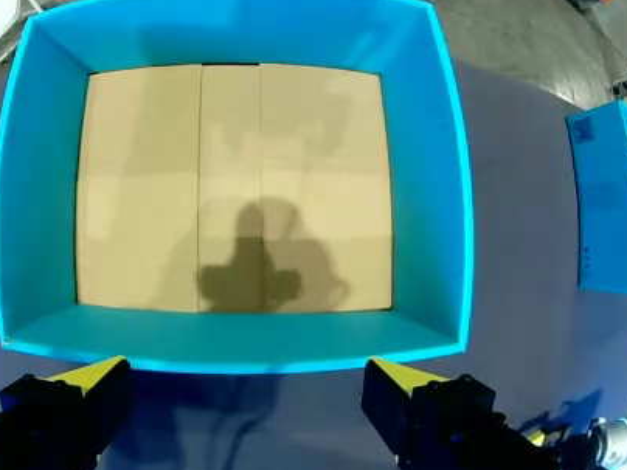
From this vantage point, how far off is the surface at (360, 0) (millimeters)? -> 231
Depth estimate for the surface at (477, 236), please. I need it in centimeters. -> 39.5
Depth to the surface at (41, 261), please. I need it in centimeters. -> 22.5
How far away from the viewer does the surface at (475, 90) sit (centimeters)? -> 40.2
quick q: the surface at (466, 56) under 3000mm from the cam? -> yes
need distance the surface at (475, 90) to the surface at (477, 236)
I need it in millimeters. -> 206
